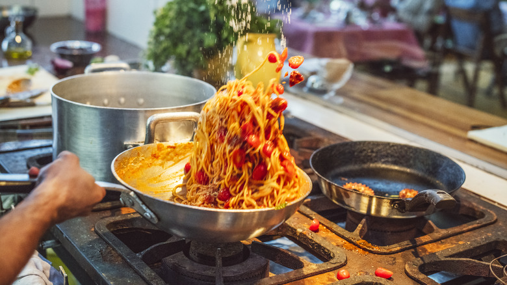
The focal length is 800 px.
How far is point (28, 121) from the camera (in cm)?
180.0
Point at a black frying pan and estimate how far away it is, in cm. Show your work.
Location: (387, 177)
Edge pixels: (311, 167), (459, 187)
Size in the image = sqrt((459 - 311)^2 + (187 - 167)^2) = 149 px
Real size: about 29.1 cm
Distance = focal length * real size / size in the image = 800 * 29.1 / 149 = 156.2 cm
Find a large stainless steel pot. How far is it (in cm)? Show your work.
Location: (120, 113)
Edge pixels: (54, 130), (215, 90)
Size in the image = sqrt((215 - 54)^2 + (130 - 90)^2) = 166 px
Real size: about 29.3 cm
Distance = focal length * real size / size in the image = 800 * 29.3 / 166 = 141.2 cm
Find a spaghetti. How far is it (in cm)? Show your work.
Location: (242, 148)
Edge pixels: (231, 208), (271, 52)
Size in the image = sqrt((271 - 231)^2 + (208 - 52)^2) = 161 px
Real size: about 25.0 cm
Distance = focal length * real size / size in the image = 800 * 25.0 / 161 = 124.2 cm
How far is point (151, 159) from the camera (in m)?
1.325
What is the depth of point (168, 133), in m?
1.407
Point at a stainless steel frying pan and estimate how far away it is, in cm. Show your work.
Location: (187, 213)
Edge pixels: (111, 166), (271, 229)
Size in the image = sqrt((271 - 111)^2 + (229 - 166)^2) = 172 px
Real size: about 24.8 cm
Distance = focal length * real size / size in the image = 800 * 24.8 / 172 = 115.3 cm
